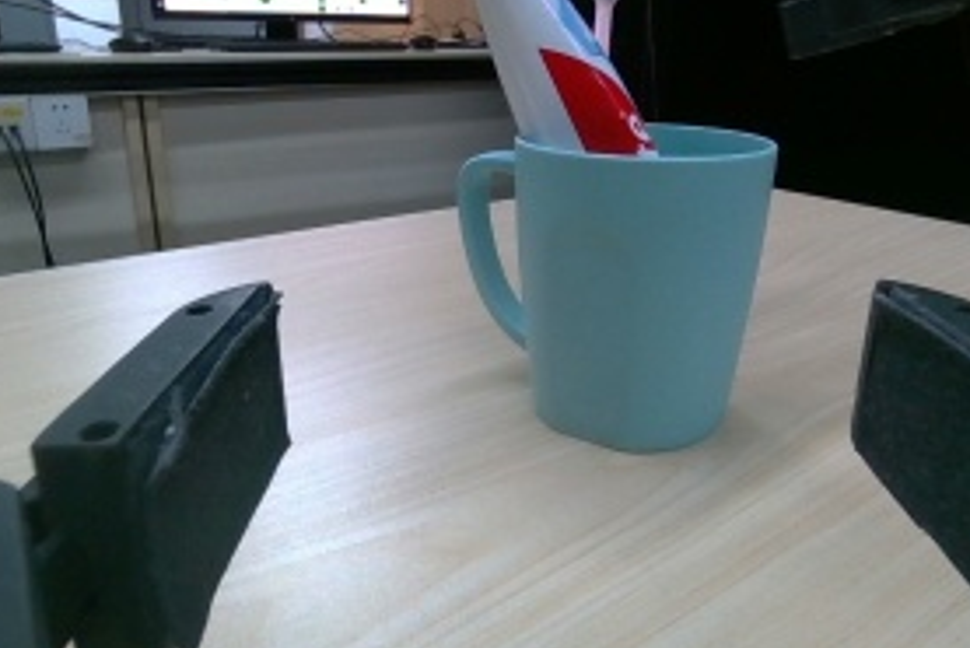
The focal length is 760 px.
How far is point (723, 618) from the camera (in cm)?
18.4
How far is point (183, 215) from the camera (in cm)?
143.2
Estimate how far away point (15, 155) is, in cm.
120.7
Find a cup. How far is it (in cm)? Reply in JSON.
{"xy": [639, 229], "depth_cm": 22.8}
